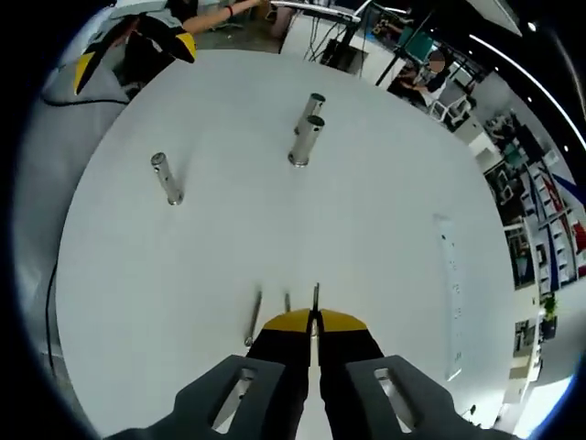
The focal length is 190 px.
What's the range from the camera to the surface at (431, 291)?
Around 22.5 centimetres.
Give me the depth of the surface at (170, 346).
Approximately 11.5 centimetres.
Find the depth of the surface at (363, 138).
I'd estimate 29.8 centimetres.
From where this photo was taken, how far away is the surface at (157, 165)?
11.3 centimetres, roughly.
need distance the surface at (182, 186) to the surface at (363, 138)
About 28.1 centimetres, straight-line.
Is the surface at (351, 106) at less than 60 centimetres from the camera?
yes
